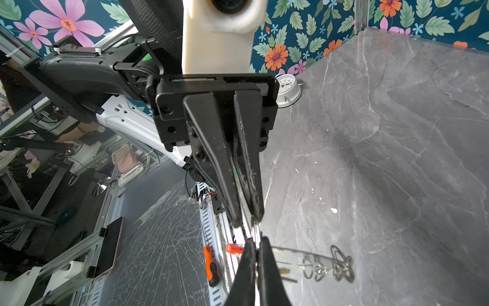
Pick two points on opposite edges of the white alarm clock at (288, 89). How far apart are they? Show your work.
True size ≈ 11.2 cm
Edges: (288, 74), (288, 105)
Size in pixels = 105 - 74 = 31 px
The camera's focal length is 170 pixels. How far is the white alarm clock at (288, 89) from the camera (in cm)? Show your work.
Distance from the camera = focal length × true size / size in pixels = 170 × 11.2 / 31 = 61.4 cm
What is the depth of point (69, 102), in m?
0.305
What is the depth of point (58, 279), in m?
0.569
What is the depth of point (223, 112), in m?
0.124
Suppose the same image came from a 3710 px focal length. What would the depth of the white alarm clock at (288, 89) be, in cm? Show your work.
Distance from the camera = focal length × true size / size in pixels = 3710 × 11.2 / 31 = 1340.4 cm
